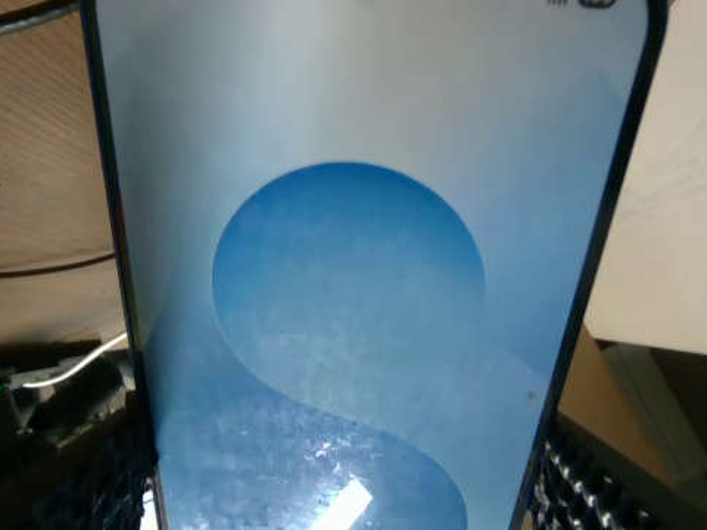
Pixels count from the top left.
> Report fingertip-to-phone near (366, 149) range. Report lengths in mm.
57
